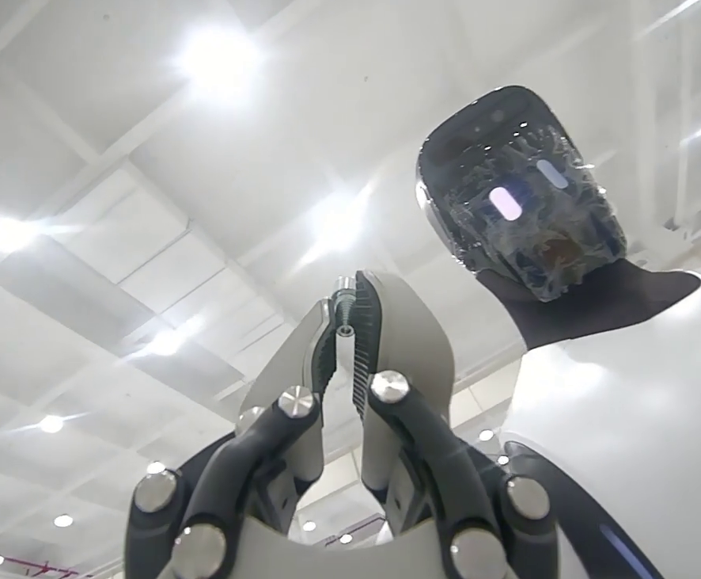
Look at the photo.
Query: Find the distance between the spot at (621, 550) and the camera.
Result: It's 0.21 meters away.
Query: does the camera sit more than 2 meters from the spot at (583, 104)
Reply YES or NO.
Result: YES
Query: Where along the depth axis is the spot at (49, 11), counting from the camera?
Result: Maybe 3.15 meters.
Query: Report the depth value at the spot at (39, 15).
Result: 3.14 meters from the camera.
Query: Range to the spot at (132, 305)?
Result: Approximately 4.43 meters.
Query: Give me the depth of the spot at (194, 181).
Result: About 3.87 meters.
